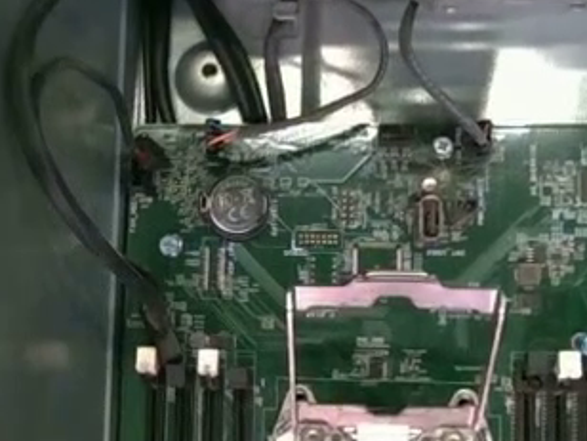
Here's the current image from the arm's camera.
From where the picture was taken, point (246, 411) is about 25.5 centimetres away.
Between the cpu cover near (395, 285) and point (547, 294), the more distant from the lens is point (547, 294).
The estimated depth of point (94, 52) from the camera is 23.9 centimetres.
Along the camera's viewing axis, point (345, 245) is 26.5 centimetres out.
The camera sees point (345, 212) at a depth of 26.7 centimetres.
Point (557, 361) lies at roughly 24.0 centimetres from the camera.
